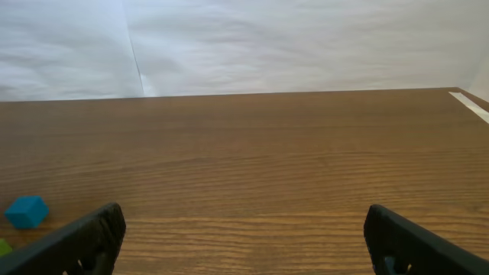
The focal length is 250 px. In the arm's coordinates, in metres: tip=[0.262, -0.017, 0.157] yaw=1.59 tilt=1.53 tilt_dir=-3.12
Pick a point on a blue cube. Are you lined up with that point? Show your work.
Blue cube: at (27, 212)
Where the gripper would land if lowered straight down: below the image
Error right in the image ≈ -0.266 m
Error up in the image ≈ 0.137 m
Image right, in the arm's axes = (cos(yaw), sin(yaw)) = (cos(1.59), sin(1.59)) = (-0.019, 1.000)
Image up, in the arm's axes = (-sin(yaw), cos(yaw)) = (-1.000, -0.019)
Move = error right * image right + error up * image up = -0.266 * (-0.019, 1.000) + 0.137 * (-1.000, -0.019) = (-0.132, -0.269) m
Goal = tip + move = (0.262, -0.017) + (-0.132, -0.269) = (0.130, -0.286) m
Distance to move = sqrt((-0.132)^2 + (-0.269)^2) = 0.300 m
Lined up (within 0.02 m)? 0.300 >= 0.02, so no
